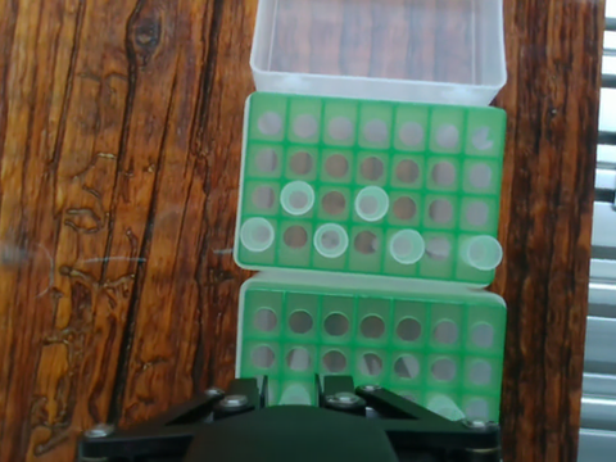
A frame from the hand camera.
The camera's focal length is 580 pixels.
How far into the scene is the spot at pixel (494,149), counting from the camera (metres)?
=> 0.269 metres
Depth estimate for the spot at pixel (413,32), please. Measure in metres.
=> 0.400 metres
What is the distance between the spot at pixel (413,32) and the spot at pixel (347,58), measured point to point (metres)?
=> 0.049 metres
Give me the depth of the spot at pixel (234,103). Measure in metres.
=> 0.405 metres
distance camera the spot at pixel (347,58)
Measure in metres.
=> 0.402 metres
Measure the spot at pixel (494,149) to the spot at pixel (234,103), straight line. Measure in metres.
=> 0.200 metres
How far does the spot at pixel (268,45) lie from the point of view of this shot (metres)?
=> 0.321 metres
